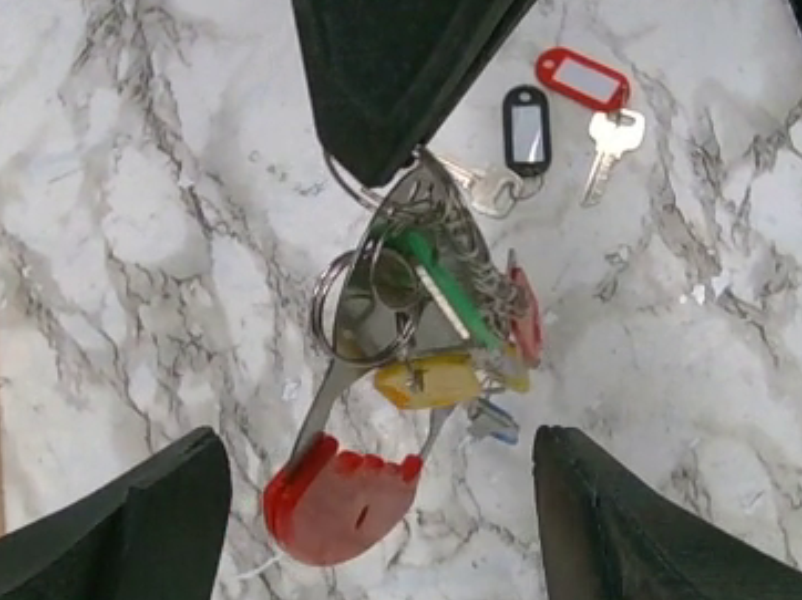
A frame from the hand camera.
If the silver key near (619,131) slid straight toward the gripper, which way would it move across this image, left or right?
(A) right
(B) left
(B) left

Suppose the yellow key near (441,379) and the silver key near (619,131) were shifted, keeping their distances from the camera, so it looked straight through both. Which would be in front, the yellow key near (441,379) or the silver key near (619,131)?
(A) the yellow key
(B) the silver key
(A) the yellow key

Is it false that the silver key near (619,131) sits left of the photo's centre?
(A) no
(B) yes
(B) yes

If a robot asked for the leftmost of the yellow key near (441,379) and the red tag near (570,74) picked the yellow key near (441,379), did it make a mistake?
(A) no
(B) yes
(A) no

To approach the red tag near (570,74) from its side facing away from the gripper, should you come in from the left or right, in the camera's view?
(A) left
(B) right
(B) right

